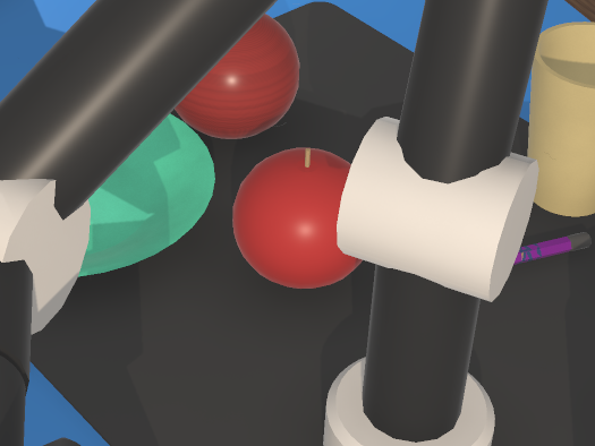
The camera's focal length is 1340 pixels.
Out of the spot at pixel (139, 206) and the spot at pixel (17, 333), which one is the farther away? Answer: spot at pixel (139, 206)
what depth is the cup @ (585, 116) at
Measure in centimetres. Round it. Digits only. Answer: 71
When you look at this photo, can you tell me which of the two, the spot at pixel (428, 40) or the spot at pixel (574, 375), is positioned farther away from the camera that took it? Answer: spot at pixel (574, 375)
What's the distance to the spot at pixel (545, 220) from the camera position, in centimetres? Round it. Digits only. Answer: 76
